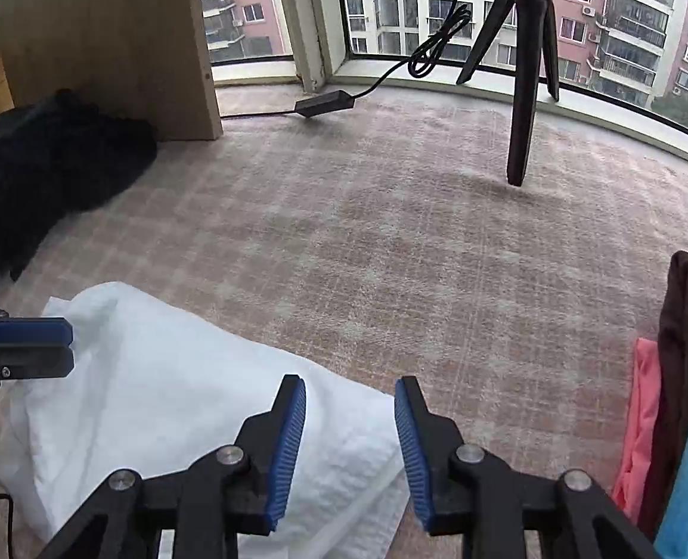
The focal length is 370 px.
pixel (278, 509) z-depth - 7.0 centimeters
pixel (455, 405) depth from viewpoint - 19.7 centimeters
larger camera distance pixel (557, 392) or pixel (631, 224) - Pixel (631, 224)
range pixel (418, 247) to pixel (130, 239) - 27.2 centimeters
pixel (356, 46) / pixel (455, 405) distance - 44.3 centimeters
distance camera to pixel (130, 239) - 31.7 centimeters
